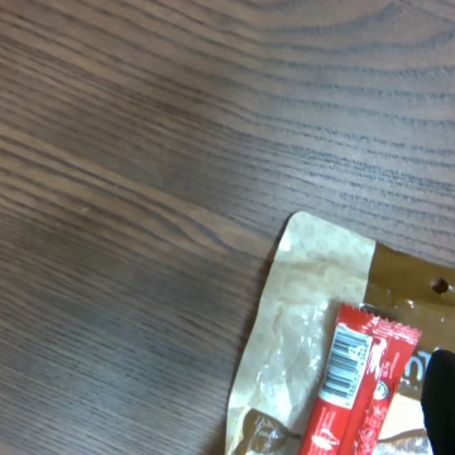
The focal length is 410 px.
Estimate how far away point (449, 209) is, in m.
0.195
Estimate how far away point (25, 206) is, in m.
0.206
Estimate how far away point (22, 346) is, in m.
0.215
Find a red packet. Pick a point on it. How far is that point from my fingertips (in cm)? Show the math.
Where the fingertips would meet: at (197, 373), depth ≈ 9.5 cm
Red packet: at (374, 341), depth ≈ 17.2 cm
Ahead = object depth − fingertip depth = 17.2 − 9.5 = 7.7 cm
Right of the fingertips ≈ 7.3 cm
Down from the fingertips ≈ 1.4 cm
Total distance = √(ahead² + right² + down²) = √(7.7² + 7.3² + 1.4²) = 10.7 cm
